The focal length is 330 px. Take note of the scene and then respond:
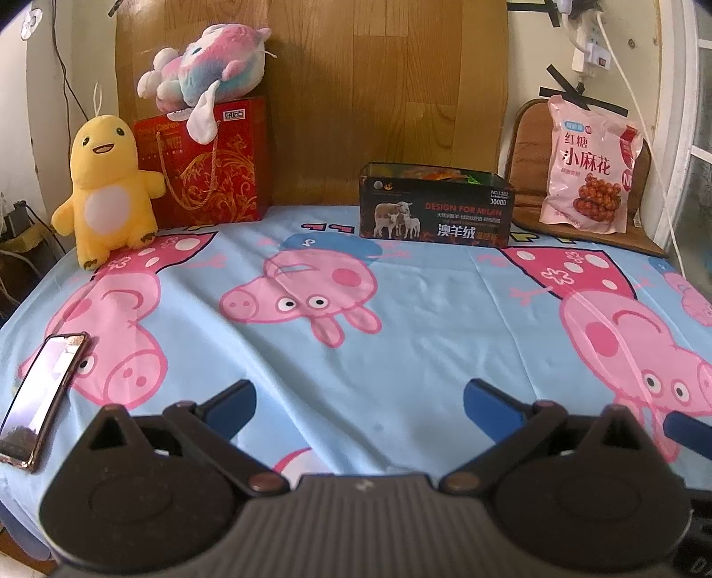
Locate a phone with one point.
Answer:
(40,396)

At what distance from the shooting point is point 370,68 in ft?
1.434

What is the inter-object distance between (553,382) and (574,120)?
0.447 m

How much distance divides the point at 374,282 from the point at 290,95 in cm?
38.1

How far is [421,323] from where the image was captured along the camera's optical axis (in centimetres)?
28.4

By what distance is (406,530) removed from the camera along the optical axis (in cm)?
4.6

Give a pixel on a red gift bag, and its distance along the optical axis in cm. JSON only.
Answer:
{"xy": [209, 165], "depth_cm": 42.7}

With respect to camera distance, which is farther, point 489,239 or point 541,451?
point 489,239

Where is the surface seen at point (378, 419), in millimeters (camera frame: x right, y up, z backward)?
(9, -75, -207)

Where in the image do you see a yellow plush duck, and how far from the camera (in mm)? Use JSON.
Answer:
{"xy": [105, 196], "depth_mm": 333}

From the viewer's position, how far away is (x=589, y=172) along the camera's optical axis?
0.427 metres

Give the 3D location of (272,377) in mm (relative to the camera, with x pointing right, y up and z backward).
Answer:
(-62, -49, -213)

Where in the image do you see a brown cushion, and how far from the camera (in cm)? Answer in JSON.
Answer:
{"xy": [525, 178], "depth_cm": 53.3}

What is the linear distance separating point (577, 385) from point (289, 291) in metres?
0.275

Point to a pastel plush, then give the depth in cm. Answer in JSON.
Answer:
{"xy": [209, 67], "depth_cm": 32.3}

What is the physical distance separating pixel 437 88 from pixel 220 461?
22.54 inches

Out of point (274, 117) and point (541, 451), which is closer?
point (541, 451)

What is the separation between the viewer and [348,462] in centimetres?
17.7

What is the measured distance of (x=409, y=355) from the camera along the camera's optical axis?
25.2 centimetres

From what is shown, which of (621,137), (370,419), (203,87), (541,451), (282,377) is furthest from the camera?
(621,137)

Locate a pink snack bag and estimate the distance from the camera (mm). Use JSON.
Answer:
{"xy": [588, 174], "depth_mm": 430}

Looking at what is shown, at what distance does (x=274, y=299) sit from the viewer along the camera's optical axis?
0.307 meters

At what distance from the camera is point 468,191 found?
0.376 m
